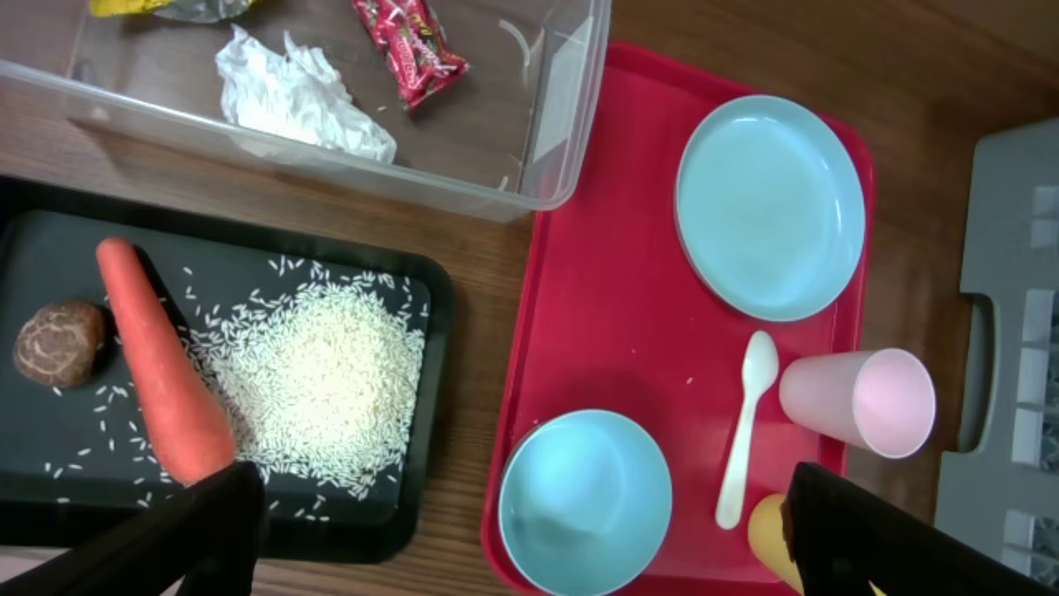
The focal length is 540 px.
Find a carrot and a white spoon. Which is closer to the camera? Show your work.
Carrot: pixel (189, 431), depth ≈ 29.2 cm
White spoon: pixel (763, 358), depth ≈ 43.6 cm
Comparison: 29.2 < 43.6
Closer to the camera: carrot
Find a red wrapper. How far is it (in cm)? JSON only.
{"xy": [402, 25], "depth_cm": 35.0}
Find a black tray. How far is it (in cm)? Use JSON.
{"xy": [57, 221], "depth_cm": 31.2}
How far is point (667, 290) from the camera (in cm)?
42.2
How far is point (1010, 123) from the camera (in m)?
0.551
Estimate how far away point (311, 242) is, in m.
0.337
